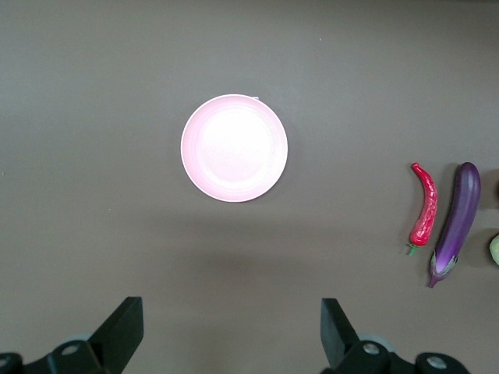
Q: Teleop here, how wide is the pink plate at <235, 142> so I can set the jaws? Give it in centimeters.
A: For the pink plate at <235, 142>, the width is 19.7 centimeters.
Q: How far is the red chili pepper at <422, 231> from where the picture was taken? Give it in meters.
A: Measured from the camera, the red chili pepper at <422, 231> is 0.560 meters away.
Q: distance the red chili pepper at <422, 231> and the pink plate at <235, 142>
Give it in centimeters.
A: Between the red chili pepper at <422, 231> and the pink plate at <235, 142>, the distance is 38.8 centimeters.
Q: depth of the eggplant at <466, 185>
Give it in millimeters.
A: The eggplant at <466, 185> appears at a camera distance of 542 millimeters.
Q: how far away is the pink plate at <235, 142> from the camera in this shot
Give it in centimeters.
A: Looking through the camera, the pink plate at <235, 142> is about 57.1 centimeters away.
